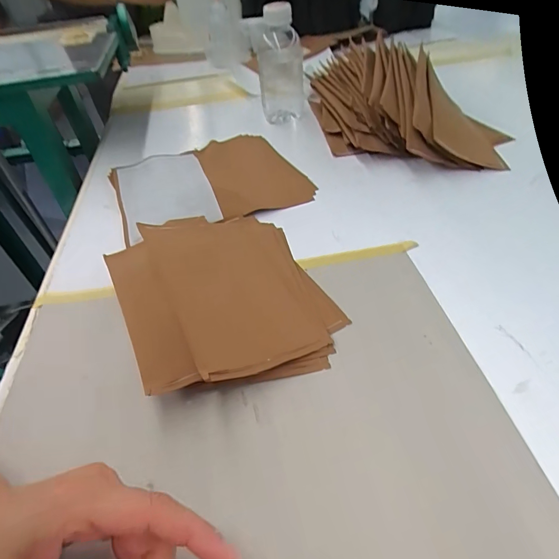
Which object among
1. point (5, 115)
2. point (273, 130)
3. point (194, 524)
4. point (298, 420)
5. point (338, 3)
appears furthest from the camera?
point (338, 3)

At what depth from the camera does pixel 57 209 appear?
1071mm

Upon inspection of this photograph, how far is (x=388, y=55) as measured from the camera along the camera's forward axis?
531mm

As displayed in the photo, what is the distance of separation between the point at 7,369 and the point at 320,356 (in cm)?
26.4

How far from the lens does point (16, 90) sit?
19.63 inches

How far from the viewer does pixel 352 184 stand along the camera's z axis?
50.7 cm

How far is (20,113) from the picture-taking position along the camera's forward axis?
52.3 cm

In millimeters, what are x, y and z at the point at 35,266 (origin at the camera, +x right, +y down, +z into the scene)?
(-728, -38, 1154)

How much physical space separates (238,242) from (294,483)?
23.2cm

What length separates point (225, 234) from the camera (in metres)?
0.412

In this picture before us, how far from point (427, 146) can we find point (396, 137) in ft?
0.142

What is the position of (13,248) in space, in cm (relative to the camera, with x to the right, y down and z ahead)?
(-75.9, -9.0, 110.8)

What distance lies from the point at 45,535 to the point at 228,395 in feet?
0.480

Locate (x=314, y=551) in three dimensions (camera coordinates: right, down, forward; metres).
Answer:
(0.021, 0.159, 0.227)

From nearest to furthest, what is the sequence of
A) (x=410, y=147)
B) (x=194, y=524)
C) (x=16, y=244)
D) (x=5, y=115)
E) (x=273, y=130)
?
(x=194, y=524) < (x=410, y=147) < (x=5, y=115) < (x=273, y=130) < (x=16, y=244)

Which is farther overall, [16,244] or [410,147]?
[16,244]

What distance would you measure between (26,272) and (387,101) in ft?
3.734

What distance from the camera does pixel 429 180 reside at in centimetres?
49.8

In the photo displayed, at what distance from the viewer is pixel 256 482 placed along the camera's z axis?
0.254 metres

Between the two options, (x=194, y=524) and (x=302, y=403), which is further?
(x=302, y=403)

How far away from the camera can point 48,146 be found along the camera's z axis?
570mm

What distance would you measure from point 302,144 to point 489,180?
0.354 m
